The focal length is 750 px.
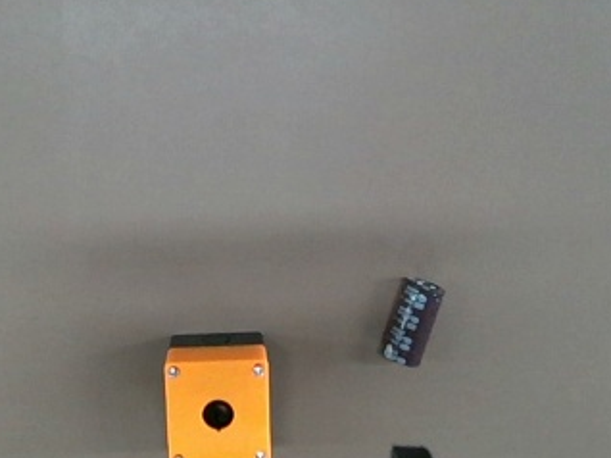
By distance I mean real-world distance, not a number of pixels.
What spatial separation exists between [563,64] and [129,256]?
1.154ft

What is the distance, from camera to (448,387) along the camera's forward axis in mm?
598

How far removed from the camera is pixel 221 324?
57.0 centimetres

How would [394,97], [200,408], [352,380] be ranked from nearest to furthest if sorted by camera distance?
[200,408] < [394,97] < [352,380]

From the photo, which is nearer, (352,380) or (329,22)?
(329,22)

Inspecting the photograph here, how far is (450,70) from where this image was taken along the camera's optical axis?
1.816 feet

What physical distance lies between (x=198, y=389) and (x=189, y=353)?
0.029 meters

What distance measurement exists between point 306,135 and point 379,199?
0.073 meters

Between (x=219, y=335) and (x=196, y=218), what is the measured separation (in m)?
0.092

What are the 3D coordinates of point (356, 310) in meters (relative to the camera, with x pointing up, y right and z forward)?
(-0.062, 0.037, 0.579)

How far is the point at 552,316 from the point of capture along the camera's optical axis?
59.6 centimetres

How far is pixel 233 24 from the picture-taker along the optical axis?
1.741 ft

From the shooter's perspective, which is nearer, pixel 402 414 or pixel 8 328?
pixel 8 328

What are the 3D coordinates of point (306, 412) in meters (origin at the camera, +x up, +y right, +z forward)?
(-0.142, -0.001, 0.590)

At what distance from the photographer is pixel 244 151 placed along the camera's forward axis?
54.8 cm

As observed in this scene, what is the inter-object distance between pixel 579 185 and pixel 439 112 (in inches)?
4.76

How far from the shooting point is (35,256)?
54.6 centimetres

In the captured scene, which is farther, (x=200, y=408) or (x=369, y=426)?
(x=369, y=426)

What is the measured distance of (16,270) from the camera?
1.791 ft

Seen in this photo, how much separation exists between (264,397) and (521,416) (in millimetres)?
218

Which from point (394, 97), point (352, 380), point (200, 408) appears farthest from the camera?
point (352, 380)

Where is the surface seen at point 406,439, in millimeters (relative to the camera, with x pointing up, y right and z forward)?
(-164, 77, 602)

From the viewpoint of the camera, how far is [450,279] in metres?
0.582
